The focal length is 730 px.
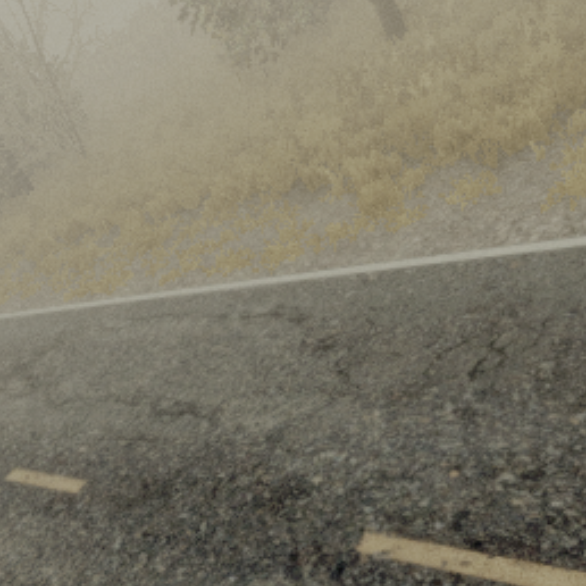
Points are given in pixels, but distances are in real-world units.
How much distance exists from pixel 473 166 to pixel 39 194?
13158 millimetres

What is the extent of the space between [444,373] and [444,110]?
21.4 ft

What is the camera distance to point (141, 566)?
5.78 m

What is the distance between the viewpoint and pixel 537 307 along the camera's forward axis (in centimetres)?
657

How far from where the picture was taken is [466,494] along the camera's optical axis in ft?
16.5

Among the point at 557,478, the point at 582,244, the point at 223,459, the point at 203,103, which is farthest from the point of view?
the point at 203,103

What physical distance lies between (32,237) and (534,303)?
13.5 metres

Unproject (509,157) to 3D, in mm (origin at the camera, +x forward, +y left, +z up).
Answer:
(9582, -2450, 1435)

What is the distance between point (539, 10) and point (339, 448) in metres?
8.33

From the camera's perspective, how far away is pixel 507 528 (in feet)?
15.3

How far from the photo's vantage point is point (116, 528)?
6366 millimetres

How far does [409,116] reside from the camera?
10.5 metres

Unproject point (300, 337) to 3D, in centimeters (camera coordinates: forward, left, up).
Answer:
(785, -5, -52)

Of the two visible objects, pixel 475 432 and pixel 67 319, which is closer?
pixel 475 432

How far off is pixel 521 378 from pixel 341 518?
5.76 ft

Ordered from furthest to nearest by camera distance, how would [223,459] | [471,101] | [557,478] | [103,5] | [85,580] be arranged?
[103,5]
[471,101]
[223,459]
[85,580]
[557,478]

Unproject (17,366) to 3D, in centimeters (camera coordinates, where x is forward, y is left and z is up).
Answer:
(1093, 432, -115)

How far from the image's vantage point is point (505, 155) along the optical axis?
9.69 m

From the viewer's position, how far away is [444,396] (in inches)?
237

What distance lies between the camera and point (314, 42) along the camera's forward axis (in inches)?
705

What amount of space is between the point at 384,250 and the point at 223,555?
4593 millimetres

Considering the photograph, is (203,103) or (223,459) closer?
(223,459)

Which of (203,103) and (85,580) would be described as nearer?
(85,580)
